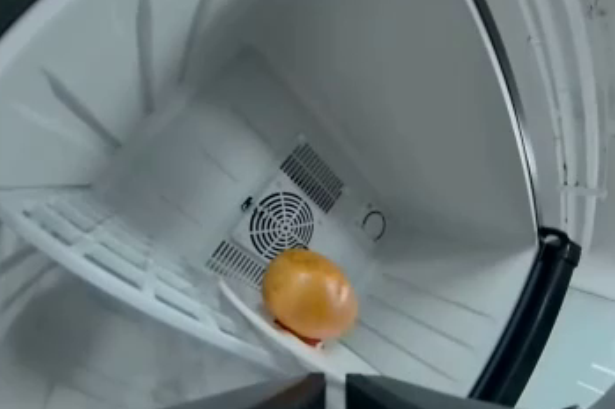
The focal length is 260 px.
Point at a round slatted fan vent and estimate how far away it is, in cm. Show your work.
Pixel: (282, 215)
Edges: (249, 233), (311, 211)
Size in the image = √((311 - 249)² + (233 - 211)²) = 66 px
True size ≈ 7.8 cm
Distance = focal length × true size / size in the image = 260 × 7.8 / 66 = 30.7 cm
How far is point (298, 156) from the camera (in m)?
0.301
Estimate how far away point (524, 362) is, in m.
0.244
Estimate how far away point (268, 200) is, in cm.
28.8
